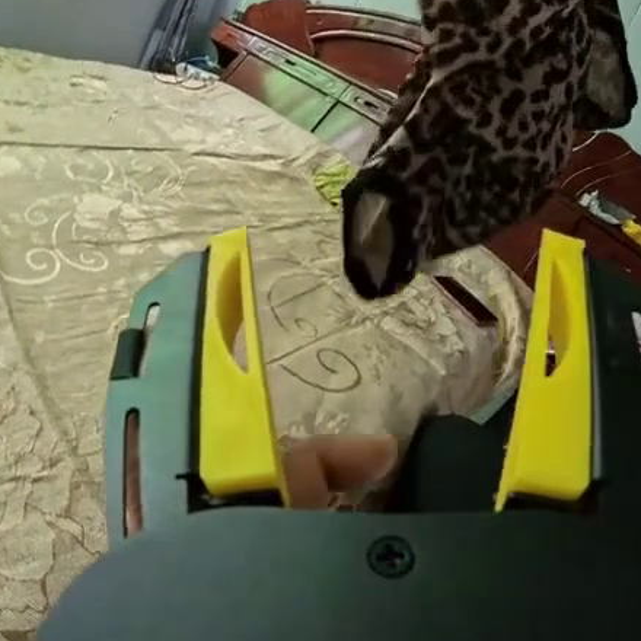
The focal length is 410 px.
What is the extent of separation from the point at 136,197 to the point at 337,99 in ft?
3.83

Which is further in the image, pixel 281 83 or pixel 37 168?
pixel 281 83

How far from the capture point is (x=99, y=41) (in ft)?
6.76

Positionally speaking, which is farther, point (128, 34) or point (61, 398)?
point (128, 34)

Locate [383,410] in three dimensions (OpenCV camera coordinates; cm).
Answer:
(9.7, 14.4, 64.7)

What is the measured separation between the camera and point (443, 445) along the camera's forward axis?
0.63 meters

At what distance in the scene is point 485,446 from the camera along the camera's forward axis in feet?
1.96

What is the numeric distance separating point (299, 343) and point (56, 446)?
1.394 feet

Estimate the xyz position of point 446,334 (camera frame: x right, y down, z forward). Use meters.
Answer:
(0.293, 0.038, 0.939)

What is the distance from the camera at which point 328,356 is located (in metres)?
0.72

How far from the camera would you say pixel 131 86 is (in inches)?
58.69

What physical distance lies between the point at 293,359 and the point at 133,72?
1792 mm

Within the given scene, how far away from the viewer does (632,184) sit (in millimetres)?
1137

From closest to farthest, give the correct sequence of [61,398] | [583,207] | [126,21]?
[61,398]
[583,207]
[126,21]

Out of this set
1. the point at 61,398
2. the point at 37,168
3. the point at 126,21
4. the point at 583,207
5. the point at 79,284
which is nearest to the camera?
the point at 61,398

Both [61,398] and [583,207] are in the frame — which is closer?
[61,398]

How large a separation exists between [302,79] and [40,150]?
1366 mm

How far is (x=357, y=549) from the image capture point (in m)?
0.05

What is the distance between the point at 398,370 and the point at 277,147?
118.9 cm

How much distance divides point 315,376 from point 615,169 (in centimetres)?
133.8

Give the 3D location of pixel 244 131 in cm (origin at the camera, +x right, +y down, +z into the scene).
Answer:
(-34.6, -77.8, 160.9)

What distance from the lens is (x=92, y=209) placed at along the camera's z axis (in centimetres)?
76.9

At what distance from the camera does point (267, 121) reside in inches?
66.62
